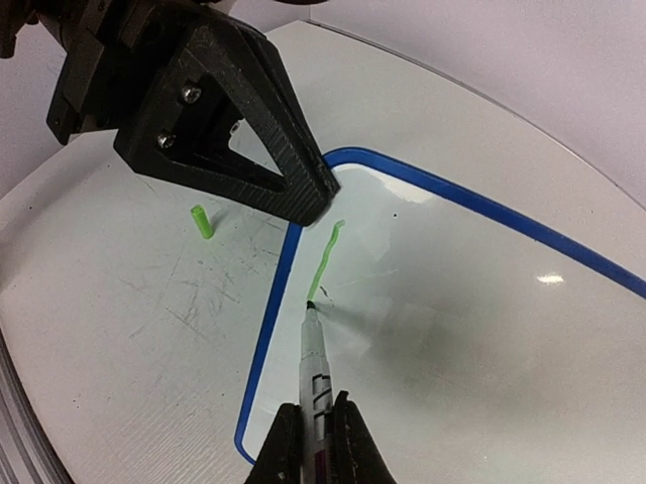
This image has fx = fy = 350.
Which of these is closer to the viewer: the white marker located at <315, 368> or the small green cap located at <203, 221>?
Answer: the white marker
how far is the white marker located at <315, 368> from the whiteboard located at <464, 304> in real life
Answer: around 5.7cm
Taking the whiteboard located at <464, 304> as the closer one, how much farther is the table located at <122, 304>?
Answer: around 17.9cm
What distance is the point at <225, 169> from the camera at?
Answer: around 12.6cm
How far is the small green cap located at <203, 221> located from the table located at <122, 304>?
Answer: around 11.3cm
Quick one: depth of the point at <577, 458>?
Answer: around 11.5cm
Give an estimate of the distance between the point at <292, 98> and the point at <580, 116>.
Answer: around 52.1cm
